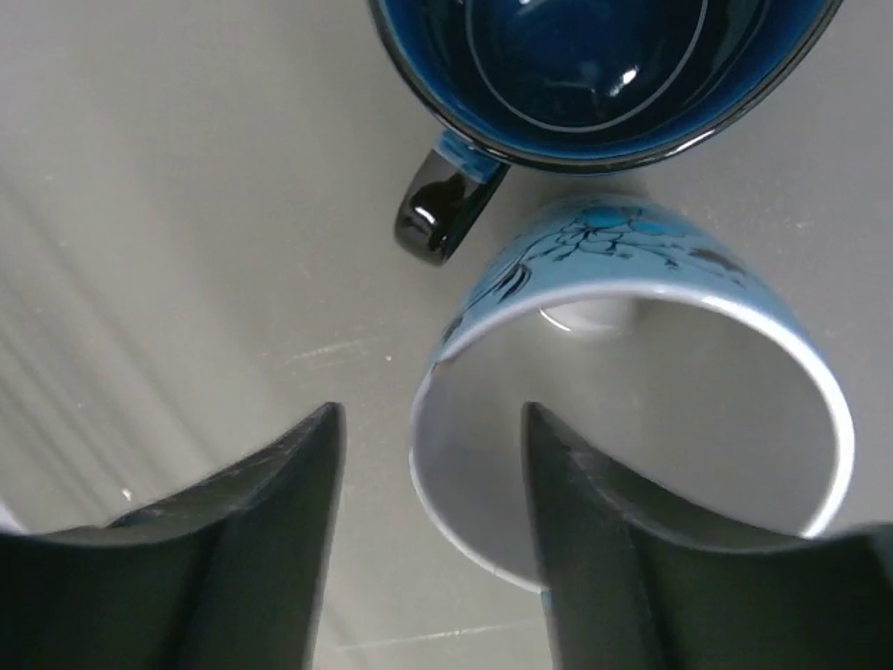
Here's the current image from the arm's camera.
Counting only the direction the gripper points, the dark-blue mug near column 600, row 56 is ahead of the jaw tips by 10 cm.
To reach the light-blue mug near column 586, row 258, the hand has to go right.
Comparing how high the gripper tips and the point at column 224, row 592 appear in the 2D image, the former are higher.
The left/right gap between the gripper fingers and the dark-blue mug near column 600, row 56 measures 5 cm right.
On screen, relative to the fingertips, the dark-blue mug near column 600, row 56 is higher.
